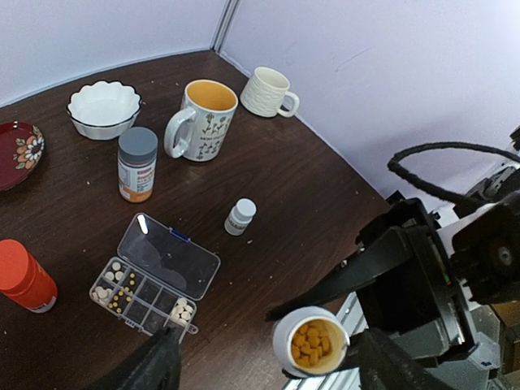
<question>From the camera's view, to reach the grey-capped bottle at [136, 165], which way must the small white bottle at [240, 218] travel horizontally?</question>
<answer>left</answer>
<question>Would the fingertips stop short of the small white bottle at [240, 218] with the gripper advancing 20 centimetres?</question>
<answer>Yes</answer>
